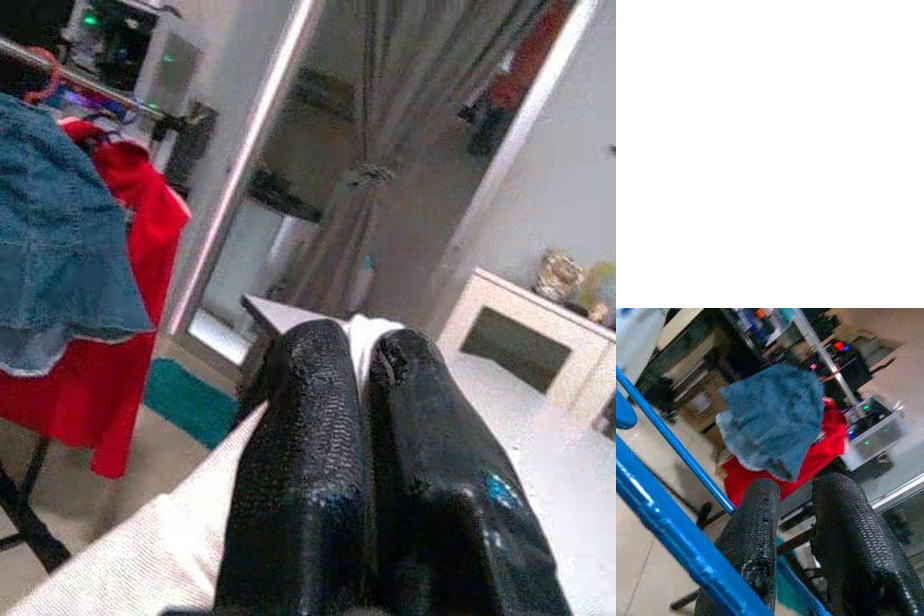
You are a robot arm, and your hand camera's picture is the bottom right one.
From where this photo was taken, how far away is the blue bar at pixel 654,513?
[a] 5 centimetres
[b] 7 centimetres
a
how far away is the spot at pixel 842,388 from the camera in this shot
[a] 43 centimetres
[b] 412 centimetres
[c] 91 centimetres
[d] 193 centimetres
c
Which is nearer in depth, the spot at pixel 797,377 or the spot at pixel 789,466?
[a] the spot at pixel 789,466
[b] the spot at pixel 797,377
a
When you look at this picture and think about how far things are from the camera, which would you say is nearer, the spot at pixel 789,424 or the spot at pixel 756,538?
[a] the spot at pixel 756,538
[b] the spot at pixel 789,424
a
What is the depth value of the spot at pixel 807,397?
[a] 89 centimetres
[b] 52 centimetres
a
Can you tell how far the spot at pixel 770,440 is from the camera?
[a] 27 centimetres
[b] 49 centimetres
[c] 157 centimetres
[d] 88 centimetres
d
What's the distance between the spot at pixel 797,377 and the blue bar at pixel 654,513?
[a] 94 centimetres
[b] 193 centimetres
a
